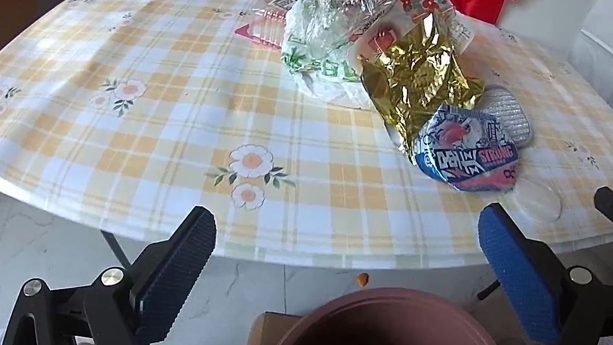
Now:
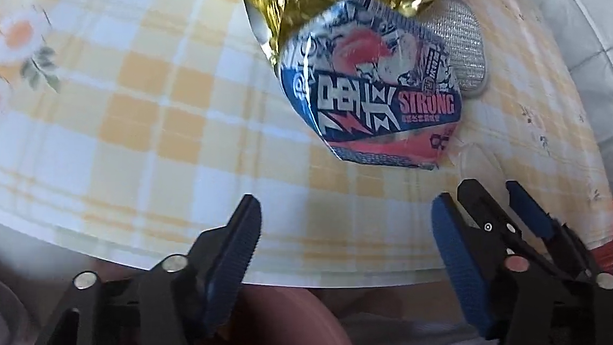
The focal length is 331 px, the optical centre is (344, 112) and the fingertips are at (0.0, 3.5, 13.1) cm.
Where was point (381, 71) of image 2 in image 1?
[466, 142]
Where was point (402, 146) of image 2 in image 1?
[489, 179]
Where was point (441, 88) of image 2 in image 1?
[501, 143]
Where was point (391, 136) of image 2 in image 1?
[481, 175]
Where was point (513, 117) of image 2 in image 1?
[560, 151]
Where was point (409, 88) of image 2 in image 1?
[483, 148]
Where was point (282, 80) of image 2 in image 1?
[415, 161]
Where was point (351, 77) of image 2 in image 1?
[452, 150]
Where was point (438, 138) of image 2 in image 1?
[508, 172]
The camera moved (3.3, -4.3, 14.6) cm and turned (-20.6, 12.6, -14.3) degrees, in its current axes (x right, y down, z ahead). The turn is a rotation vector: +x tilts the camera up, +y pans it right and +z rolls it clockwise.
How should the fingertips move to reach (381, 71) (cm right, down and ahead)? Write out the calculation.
Match in image 1: (466, 142)
Lens distortion: too large to triangulate
Depth by eye ≈ 18.3 cm
Right of the camera = (x - centre x) × depth / focal length = (381 - 344) × 18.3 / 331 = 2.0 cm
Down from the camera = (y - centre y) × depth / focal length = (71 - 112) × 18.3 / 331 = -2.3 cm
Offset = (right, down, depth) - fingertips = (2.0, -2.3, 18.3) - (0.0, 3.5, 13.1) = (2.0, -5.8, 5.2) cm
Is that point where the fingertips would close? no
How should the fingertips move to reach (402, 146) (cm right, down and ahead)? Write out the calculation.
Match in image 1: (489, 179)
Lens distortion: too large to triangulate
Depth by eye ≈ 18.7 cm
Right of the camera = (x - centre x) × depth / focal length = (402 - 344) × 18.7 / 331 = 3.3 cm
Down from the camera = (y - centre y) × depth / focal length = (146 - 112) × 18.7 / 331 = 1.9 cm
Offset = (right, down, depth) - fingertips = (3.3, 1.9, 18.7) - (0.0, 3.5, 13.1) = (3.3, -1.6, 5.6) cm
Is that point where the fingertips would close? no
